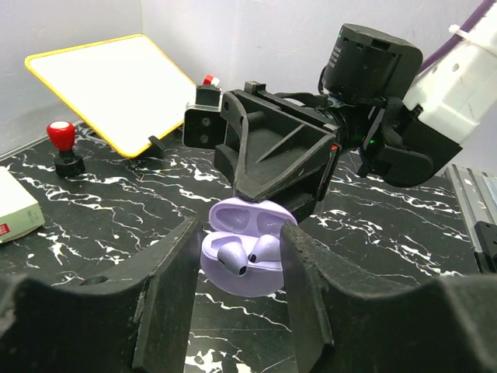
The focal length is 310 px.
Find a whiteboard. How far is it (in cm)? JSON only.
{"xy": [119, 83], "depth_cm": 53.8}
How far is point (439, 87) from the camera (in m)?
0.25
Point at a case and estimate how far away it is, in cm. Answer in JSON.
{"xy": [238, 221], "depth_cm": 16.7}
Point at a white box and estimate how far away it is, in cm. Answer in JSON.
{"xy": [21, 217], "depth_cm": 34.4}
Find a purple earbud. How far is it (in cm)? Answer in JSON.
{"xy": [266, 249], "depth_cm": 15.3}
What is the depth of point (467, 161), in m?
0.62
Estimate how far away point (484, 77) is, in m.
0.24
